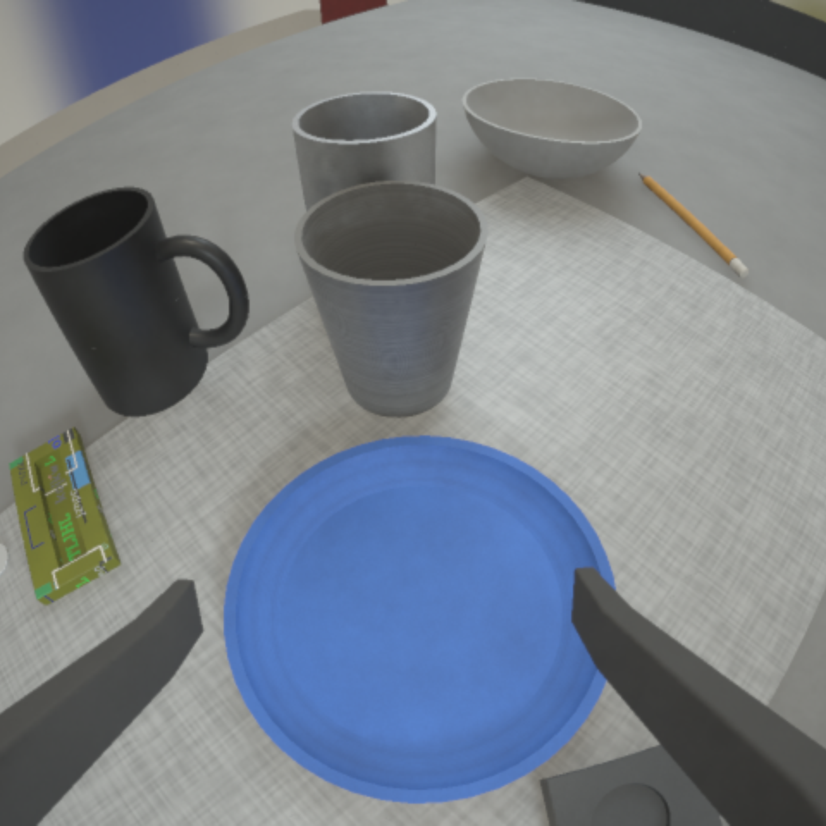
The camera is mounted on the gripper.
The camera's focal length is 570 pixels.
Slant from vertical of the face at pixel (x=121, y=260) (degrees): 0
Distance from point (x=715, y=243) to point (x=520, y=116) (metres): 0.214
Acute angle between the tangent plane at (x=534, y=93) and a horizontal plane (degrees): 69
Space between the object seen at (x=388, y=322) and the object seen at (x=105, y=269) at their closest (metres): 0.035
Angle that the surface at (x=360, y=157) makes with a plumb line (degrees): 0
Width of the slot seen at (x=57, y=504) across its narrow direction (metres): 0.016
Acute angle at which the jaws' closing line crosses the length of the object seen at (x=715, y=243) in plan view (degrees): 76
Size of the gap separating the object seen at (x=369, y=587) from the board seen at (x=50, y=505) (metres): 0.058
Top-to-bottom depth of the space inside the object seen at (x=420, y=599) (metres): 0.009
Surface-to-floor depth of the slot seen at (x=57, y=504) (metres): 0.007
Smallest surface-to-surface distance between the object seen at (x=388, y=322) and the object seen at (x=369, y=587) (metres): 0.018
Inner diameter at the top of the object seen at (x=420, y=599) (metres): 0.142
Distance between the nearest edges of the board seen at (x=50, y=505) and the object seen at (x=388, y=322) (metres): 0.133
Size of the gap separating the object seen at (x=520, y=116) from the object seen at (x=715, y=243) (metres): 0.028
